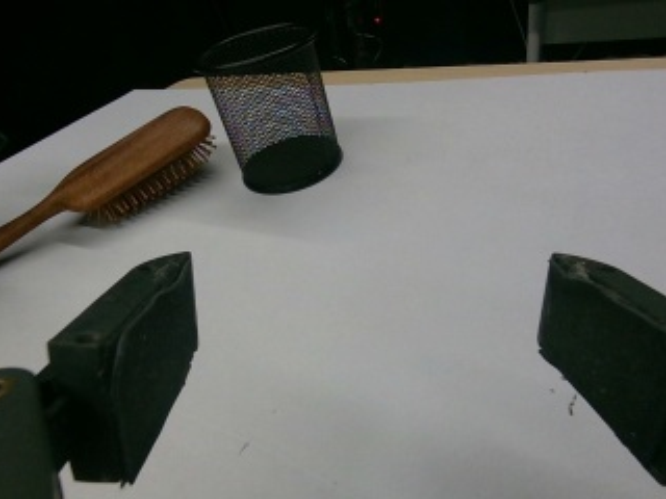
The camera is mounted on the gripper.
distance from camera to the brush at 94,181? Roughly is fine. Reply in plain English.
The brush at 94,181 sits 337 millimeters from the camera.

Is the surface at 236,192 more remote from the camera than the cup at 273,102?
Yes.

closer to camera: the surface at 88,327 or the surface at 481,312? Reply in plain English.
Checking the surface at 88,327 against the surface at 481,312, the one with less depth is the surface at 88,327.

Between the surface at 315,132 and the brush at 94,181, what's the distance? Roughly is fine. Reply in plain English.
As the crow flies, the surface at 315,132 to the brush at 94,181 is 171 millimeters.

